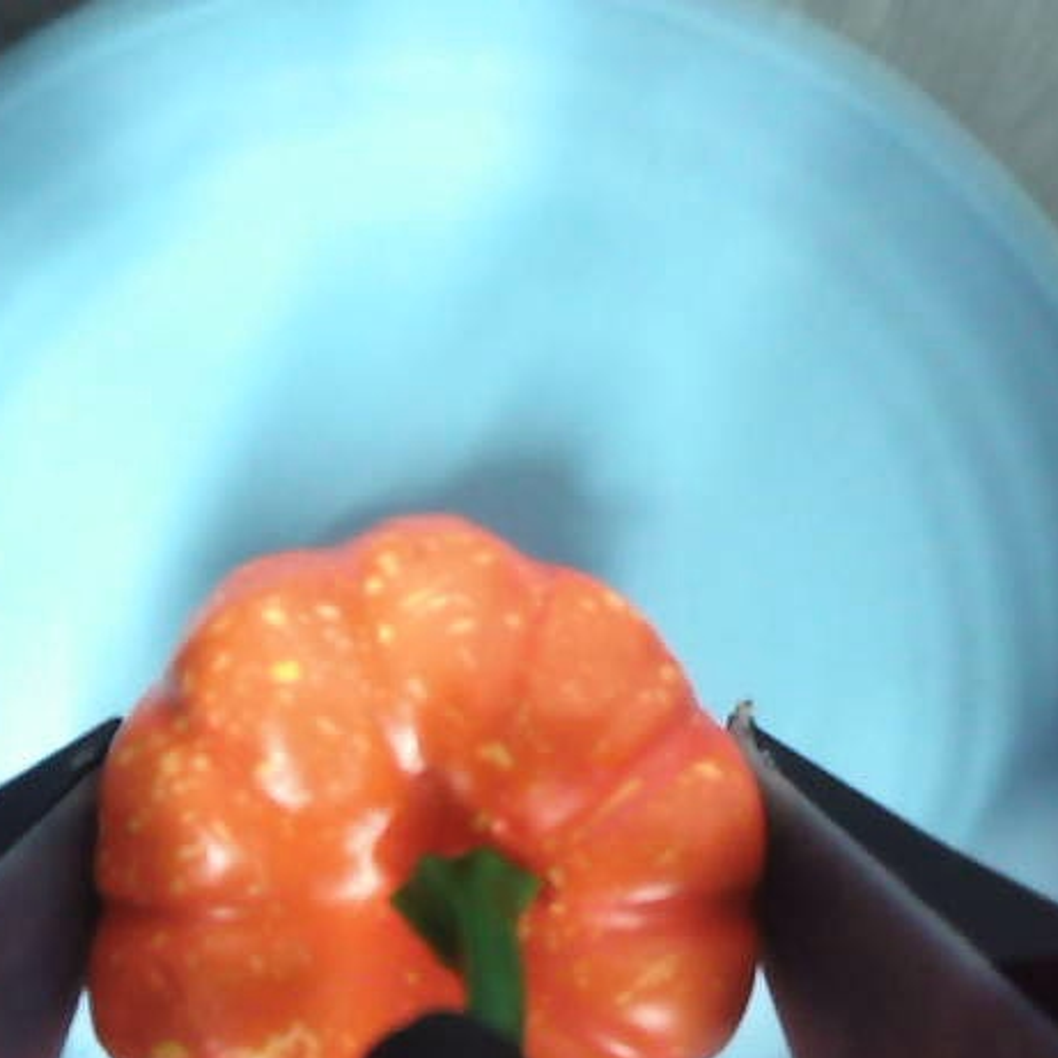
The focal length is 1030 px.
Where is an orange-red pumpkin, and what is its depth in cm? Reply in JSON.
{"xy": [409, 783], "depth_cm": 10.3}
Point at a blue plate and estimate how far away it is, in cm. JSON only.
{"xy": [409, 276], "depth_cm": 16.2}
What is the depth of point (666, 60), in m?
0.146
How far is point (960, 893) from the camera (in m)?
0.090
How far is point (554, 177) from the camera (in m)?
0.158
